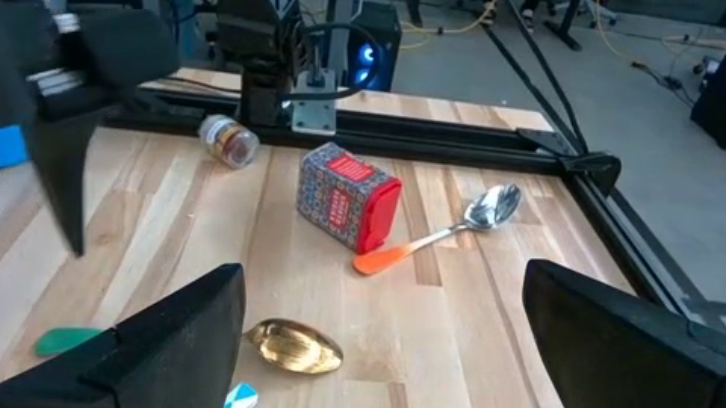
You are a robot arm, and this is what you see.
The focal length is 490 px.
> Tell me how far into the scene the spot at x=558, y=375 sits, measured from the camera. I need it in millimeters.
Around 94 millimeters.
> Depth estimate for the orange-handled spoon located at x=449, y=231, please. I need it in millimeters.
Around 481 millimeters.
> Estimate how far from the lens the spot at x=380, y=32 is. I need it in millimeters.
Around 2185 millimeters.
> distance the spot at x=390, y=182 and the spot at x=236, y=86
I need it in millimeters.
Around 345 millimeters.
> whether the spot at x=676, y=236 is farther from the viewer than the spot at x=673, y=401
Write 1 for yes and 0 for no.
1
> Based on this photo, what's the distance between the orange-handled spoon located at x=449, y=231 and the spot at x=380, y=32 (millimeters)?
Around 1876 millimeters.
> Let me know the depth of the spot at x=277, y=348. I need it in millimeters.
Around 331 millimeters.
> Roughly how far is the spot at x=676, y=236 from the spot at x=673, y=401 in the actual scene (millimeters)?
Around 2498 millimeters.
